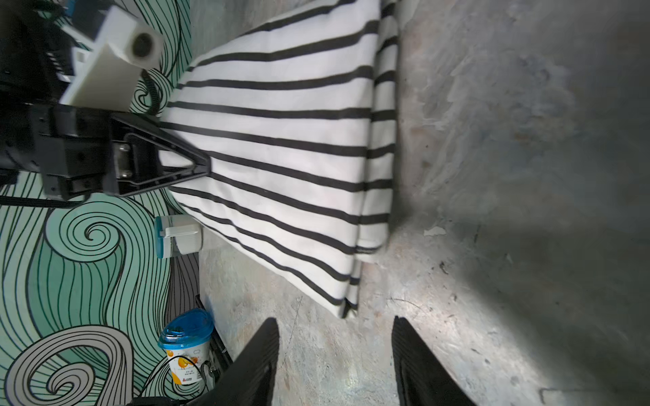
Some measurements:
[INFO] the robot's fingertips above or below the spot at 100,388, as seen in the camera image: above
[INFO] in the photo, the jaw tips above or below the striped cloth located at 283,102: below
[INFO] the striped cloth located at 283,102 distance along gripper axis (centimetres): 10.6
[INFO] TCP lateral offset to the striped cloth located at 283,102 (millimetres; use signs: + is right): -32
